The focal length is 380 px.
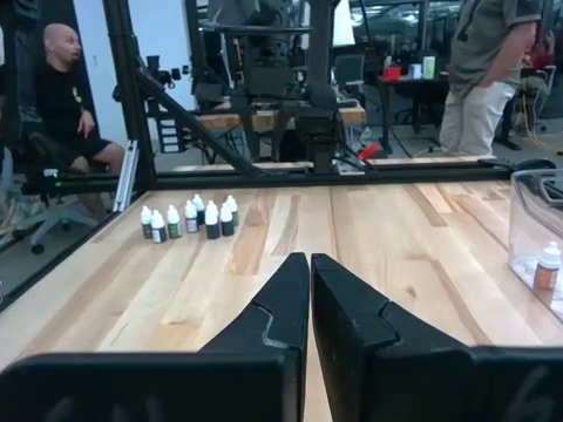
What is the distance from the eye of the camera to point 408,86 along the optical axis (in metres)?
4.448

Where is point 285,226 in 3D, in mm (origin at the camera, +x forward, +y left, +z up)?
(587, -6, -24)

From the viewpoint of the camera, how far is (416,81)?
4150mm

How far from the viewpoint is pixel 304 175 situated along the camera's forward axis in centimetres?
77.3

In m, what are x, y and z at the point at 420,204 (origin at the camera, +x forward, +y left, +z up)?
(0.644, -0.234, 0.011)

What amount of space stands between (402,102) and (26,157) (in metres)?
4.362

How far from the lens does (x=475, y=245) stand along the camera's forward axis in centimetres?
49.6

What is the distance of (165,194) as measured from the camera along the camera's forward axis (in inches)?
30.22

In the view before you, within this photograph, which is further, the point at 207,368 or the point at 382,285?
the point at 382,285

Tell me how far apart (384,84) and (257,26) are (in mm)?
4200

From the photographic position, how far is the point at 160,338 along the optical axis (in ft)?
1.184

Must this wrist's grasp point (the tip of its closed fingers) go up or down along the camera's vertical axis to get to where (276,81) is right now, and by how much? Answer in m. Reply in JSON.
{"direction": "up", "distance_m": 0.189}

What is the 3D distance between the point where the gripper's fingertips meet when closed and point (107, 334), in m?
0.331

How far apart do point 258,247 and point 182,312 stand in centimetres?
15.9

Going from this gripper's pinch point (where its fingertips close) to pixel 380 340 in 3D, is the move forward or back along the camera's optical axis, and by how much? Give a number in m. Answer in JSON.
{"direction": "back", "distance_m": 0.048}

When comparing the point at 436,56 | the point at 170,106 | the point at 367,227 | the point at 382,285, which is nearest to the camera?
the point at 382,285

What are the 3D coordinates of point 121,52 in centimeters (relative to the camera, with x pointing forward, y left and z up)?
(68.5, 29.0, 28.8)

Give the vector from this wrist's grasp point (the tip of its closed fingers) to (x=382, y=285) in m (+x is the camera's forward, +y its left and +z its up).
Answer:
(0.315, -0.103, -0.064)

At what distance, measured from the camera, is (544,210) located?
0.390 metres

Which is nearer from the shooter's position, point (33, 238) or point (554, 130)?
point (33, 238)

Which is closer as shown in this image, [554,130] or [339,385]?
[339,385]

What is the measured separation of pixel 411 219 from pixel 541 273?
0.690ft

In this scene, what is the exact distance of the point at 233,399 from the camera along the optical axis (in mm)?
34

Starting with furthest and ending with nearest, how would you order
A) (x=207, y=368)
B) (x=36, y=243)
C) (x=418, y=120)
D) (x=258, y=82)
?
(x=418, y=120) → (x=36, y=243) → (x=258, y=82) → (x=207, y=368)

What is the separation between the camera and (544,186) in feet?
1.373

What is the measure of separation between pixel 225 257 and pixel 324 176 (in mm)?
328

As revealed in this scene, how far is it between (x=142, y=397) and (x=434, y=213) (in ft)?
2.043
